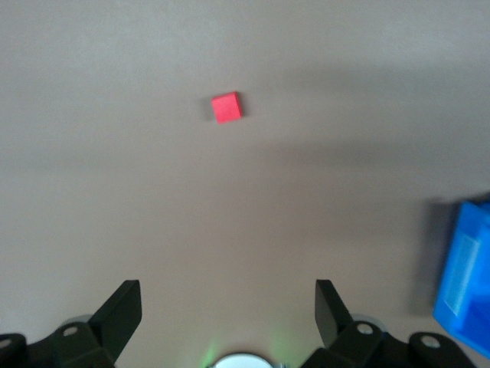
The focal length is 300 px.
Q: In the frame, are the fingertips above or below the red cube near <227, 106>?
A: Below.
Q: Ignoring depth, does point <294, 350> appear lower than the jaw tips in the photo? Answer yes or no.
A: Yes.
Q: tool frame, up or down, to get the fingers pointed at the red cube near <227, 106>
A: Up.
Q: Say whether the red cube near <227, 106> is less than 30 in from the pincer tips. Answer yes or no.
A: Yes.
